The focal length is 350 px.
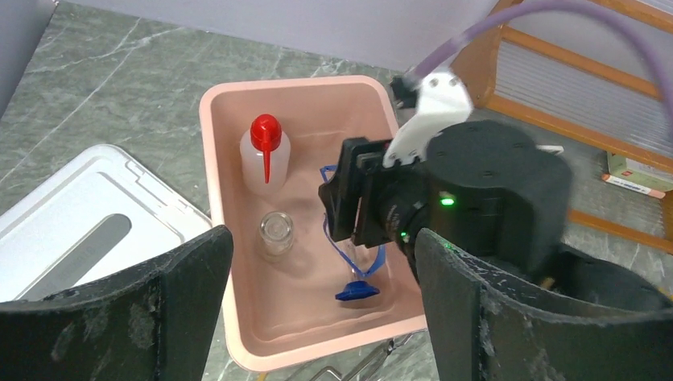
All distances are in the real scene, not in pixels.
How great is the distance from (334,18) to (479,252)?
46.1 cm

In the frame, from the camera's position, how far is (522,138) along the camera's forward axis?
17.9cm

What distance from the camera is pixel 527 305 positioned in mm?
70

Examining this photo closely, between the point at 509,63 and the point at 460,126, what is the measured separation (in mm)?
378

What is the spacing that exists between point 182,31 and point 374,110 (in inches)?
14.25

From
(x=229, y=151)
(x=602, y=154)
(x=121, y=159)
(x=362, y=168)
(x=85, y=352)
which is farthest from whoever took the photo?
(x=602, y=154)

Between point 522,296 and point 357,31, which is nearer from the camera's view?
point 522,296

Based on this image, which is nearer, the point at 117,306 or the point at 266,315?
the point at 117,306

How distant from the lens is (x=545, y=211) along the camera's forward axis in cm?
15.5

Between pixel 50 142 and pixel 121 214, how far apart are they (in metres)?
0.146

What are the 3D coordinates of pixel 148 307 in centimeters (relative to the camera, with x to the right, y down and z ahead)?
(-4.5, 2.8, 8.2)

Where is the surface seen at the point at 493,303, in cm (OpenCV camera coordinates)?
(3.4, 2.5, 7.5)

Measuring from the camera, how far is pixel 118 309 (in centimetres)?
7.1

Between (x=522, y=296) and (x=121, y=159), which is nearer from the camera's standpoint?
(x=522, y=296)

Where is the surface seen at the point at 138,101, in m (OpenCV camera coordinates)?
(-0.289, -0.130, 0.502)

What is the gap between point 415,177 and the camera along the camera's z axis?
27.1cm

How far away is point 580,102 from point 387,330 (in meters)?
0.447

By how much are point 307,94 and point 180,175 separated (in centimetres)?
21.1

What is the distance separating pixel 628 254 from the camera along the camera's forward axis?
592mm

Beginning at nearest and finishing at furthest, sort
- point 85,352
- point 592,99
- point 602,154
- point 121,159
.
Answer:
point 85,352
point 121,159
point 592,99
point 602,154

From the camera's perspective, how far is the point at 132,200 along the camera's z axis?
44.3 cm

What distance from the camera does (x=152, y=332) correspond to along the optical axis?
8.5 centimetres

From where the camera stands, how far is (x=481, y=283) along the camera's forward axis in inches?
3.36
